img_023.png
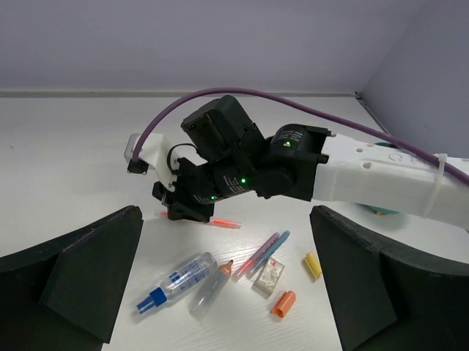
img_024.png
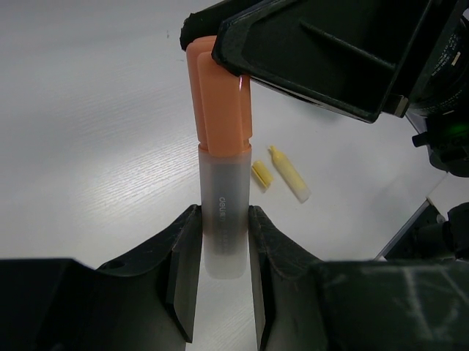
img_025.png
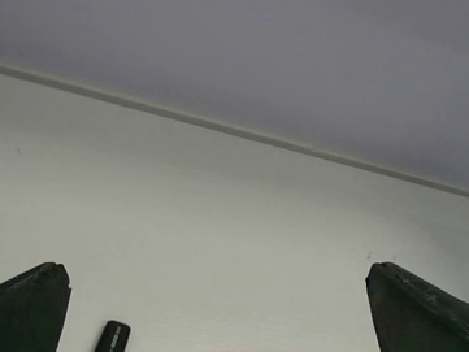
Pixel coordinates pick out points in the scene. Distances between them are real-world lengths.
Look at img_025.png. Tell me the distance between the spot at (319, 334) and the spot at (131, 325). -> 8.3 inches
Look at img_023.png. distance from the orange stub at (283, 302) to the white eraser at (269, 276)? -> 1.7 inches
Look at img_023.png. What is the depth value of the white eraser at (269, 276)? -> 18.2 inches
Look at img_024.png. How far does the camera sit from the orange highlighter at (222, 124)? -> 4.5 inches
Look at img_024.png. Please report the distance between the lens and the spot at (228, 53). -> 3.7 inches
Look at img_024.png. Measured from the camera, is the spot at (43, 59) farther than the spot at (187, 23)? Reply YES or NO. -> YES
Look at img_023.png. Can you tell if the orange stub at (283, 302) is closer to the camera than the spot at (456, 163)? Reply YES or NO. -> NO
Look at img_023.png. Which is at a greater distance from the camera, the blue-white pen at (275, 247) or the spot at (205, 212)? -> the blue-white pen at (275, 247)
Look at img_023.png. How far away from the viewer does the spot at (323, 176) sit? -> 11.3 inches
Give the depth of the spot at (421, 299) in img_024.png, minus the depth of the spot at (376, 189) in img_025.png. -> -30.5 inches
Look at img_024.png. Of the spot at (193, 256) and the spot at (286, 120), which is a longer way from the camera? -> the spot at (286, 120)
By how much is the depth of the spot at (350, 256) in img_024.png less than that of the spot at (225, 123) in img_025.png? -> 13.0 inches
